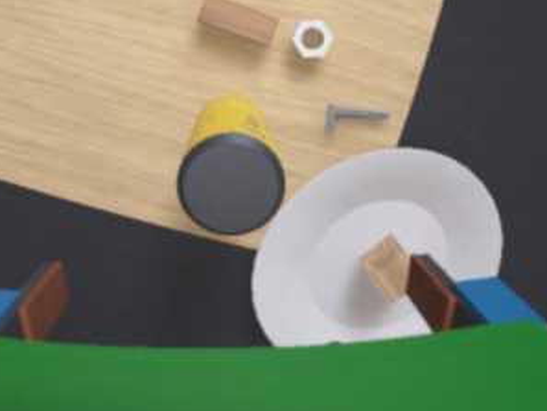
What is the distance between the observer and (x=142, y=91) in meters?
0.320

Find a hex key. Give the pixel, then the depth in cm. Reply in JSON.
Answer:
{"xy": [352, 113], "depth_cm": 33.3}

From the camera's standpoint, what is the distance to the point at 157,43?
1.009 feet

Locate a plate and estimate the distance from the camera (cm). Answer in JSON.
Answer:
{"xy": [354, 220], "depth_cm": 37.0}

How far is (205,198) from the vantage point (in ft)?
0.701

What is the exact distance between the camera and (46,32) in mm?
295

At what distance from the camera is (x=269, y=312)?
1.249 feet

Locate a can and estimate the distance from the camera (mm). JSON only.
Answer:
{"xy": [231, 170], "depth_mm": 210}

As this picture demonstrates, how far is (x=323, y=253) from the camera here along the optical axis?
1.243ft

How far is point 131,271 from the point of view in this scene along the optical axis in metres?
0.377

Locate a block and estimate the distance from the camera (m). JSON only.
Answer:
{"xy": [238, 19], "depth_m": 0.293}

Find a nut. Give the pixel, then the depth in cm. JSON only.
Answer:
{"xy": [321, 30], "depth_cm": 30.2}

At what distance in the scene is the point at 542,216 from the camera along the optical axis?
15.62 inches
